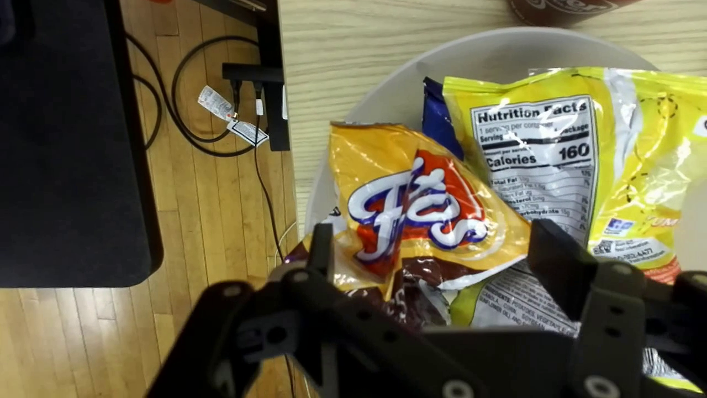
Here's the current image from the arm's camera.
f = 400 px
Question: the move from the snack packet at (582, 137) to the orange chip bag at (433, 227) in camera left/right, up/down, forward/back? Answer in mm. Roughly is fine.
Answer: left: 60 mm, down: 37 mm, forward: 7 mm

Question: Does the orange chip bag at (433, 227) measure under 100 mm across?
Answer: yes

